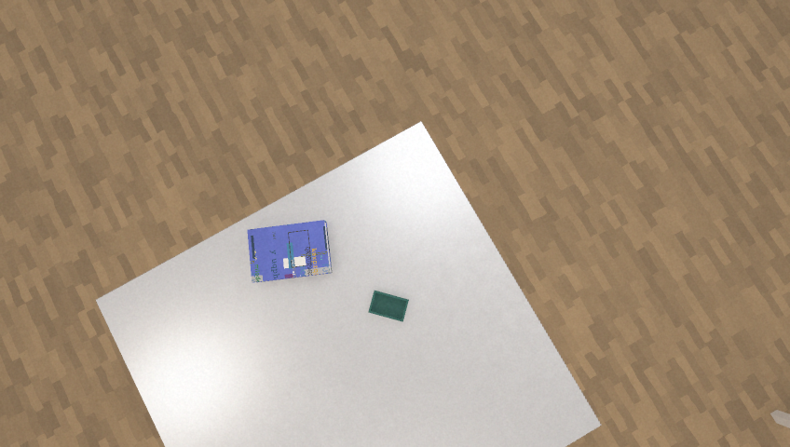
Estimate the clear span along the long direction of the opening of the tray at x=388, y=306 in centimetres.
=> approx. 7.4 centimeters
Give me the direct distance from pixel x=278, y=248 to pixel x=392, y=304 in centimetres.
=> approx. 29.2 centimeters
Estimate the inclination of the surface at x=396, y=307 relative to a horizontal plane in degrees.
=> approx. 0 deg
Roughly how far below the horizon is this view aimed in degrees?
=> approx. 83 deg
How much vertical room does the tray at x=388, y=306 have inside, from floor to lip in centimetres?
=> approx. 0.9 centimeters
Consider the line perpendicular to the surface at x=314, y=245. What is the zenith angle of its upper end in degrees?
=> approx. 0 deg
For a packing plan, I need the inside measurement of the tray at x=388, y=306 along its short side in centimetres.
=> approx. 4.3 centimeters
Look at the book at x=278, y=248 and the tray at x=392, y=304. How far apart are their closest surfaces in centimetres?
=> approx. 10.7 centimeters
